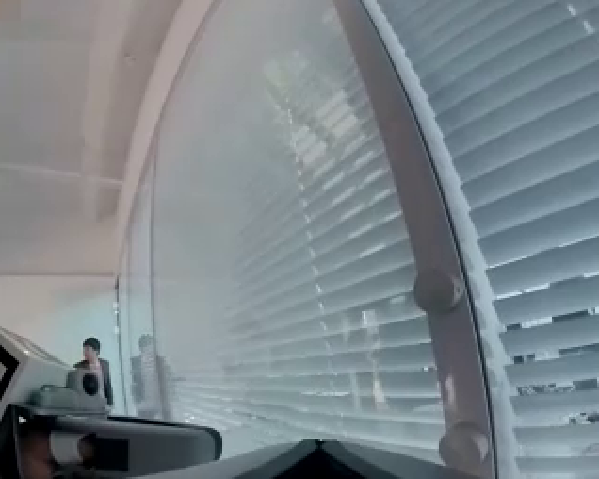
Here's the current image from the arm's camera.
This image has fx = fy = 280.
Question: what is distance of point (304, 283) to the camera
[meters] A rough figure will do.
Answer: approximately 0.38 meters

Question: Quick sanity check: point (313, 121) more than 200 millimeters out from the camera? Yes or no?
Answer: yes

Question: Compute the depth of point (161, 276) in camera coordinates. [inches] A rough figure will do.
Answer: approximately 41 inches

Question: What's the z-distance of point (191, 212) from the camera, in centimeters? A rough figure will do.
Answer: approximately 82 centimeters

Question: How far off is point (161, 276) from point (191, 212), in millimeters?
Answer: approximately 382 millimeters

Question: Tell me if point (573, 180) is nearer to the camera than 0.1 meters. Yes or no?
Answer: no

